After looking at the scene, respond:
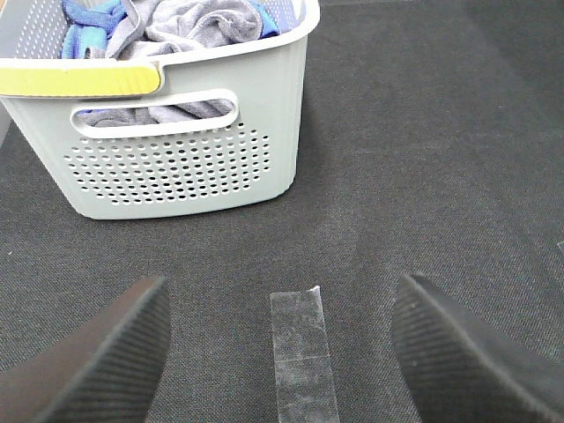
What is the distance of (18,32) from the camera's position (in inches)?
15.44

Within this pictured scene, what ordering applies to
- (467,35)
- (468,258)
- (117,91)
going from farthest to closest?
1. (467,35)
2. (468,258)
3. (117,91)

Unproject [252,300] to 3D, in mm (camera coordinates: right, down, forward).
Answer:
(-24, 95, 380)

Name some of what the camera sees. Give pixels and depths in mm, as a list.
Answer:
- matt perforated plastic basket (177, 168): 375 mm

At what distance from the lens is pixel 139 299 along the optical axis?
10.0 cm

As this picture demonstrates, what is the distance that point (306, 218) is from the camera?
435mm

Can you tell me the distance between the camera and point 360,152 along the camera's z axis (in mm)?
493

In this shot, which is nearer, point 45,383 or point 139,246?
point 45,383

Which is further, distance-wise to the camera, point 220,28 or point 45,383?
point 220,28

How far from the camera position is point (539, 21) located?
65.9 centimetres

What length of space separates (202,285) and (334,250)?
0.414 feet

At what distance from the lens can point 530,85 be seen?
0.562 metres

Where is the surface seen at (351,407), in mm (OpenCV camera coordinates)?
(53, 160, 326)

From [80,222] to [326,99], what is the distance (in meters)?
0.319

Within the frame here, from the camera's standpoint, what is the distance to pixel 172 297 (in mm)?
383

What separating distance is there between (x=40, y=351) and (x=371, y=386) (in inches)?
10.39

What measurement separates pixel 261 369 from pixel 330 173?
217mm

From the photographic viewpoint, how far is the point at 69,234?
424 mm
